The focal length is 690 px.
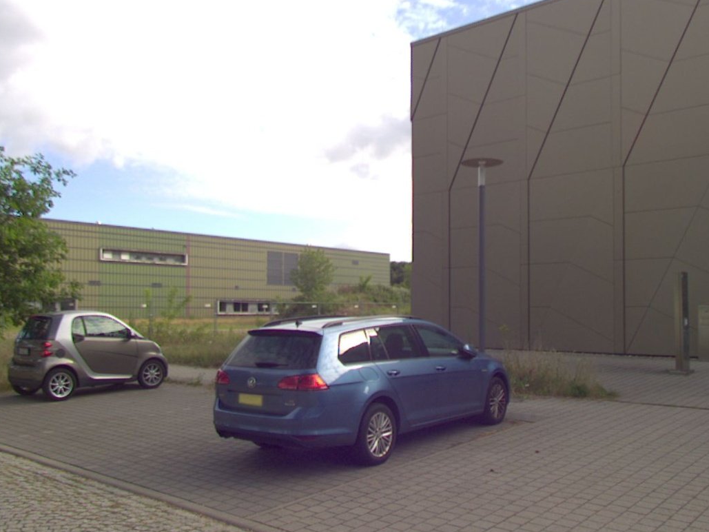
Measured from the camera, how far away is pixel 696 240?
1703 cm

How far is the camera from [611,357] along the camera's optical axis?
17.8 metres

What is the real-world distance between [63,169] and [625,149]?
1404 cm

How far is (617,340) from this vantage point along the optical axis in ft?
59.6

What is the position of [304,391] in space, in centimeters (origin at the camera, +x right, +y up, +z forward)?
(-46, -115, 642)

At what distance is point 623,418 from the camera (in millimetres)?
9071

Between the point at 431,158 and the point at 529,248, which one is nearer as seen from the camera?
the point at 529,248

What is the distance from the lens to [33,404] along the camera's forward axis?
1190 cm

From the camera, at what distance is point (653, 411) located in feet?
31.8

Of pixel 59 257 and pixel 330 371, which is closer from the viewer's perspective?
pixel 330 371

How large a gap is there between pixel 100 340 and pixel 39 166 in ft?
15.7

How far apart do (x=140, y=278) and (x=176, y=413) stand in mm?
67825

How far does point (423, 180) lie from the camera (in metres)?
22.6

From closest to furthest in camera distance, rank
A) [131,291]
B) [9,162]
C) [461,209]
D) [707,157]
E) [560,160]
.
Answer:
[9,162] < [707,157] < [560,160] < [461,209] < [131,291]

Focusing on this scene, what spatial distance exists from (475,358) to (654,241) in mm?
11181

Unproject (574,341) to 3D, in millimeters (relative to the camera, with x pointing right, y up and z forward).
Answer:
(6062, -2030, 18931)

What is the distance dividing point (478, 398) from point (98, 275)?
69.1 meters

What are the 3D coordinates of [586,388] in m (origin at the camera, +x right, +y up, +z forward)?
(3.75, -1.94, 11.11)

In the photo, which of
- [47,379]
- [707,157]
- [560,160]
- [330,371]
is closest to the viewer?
[330,371]

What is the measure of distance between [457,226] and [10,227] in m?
12.6

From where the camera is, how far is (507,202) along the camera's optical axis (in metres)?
20.5

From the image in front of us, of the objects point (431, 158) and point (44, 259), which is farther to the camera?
point (431, 158)

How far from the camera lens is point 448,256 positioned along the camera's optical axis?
21822 millimetres
